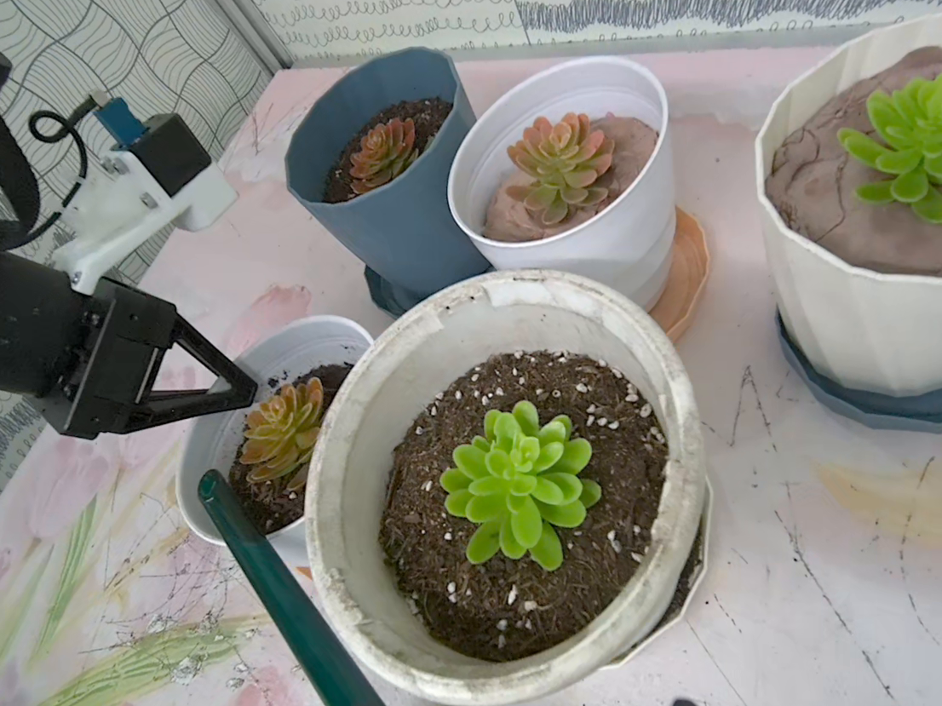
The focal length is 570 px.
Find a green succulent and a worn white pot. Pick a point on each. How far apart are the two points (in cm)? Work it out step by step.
Green succulent: pixel (514, 484), depth ≈ 22.3 cm
Worn white pot: pixel (525, 309), depth ≈ 25.1 cm
Offset across the image ≈ 6.8 cm
Depth offset = 25.1 − 22.3 = 2.8 cm
Total distance = √(offset across the image² + depth offset²) = √(6.8² + 2.8²) = 7.4 cm
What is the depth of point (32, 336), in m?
0.247
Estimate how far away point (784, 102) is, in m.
0.268
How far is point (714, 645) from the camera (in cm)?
29.9
